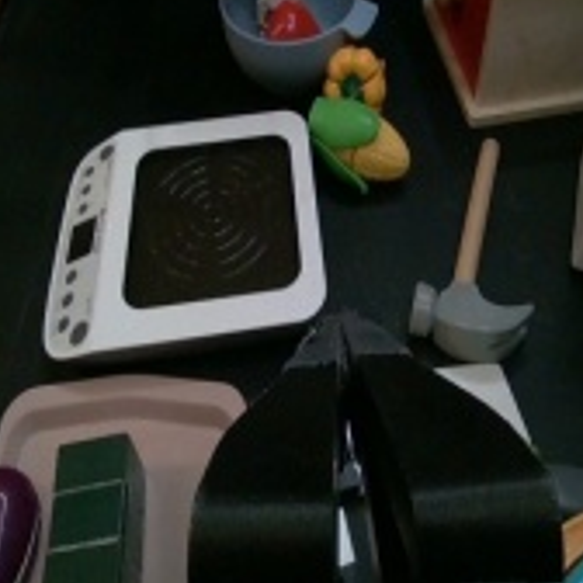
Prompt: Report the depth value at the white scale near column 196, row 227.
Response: Estimated at 37.2 centimeters.

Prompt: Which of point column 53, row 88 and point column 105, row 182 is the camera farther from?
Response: My answer is point column 53, row 88.

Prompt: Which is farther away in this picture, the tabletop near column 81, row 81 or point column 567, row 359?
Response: Farther: the tabletop near column 81, row 81

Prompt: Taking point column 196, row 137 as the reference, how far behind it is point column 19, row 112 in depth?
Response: Just about 8.3 centimeters.

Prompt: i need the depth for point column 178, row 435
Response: 33.0 centimeters from the camera.

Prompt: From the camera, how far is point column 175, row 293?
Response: Around 34.6 centimeters.

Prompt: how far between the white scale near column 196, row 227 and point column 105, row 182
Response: Looks like 7.5 centimeters.

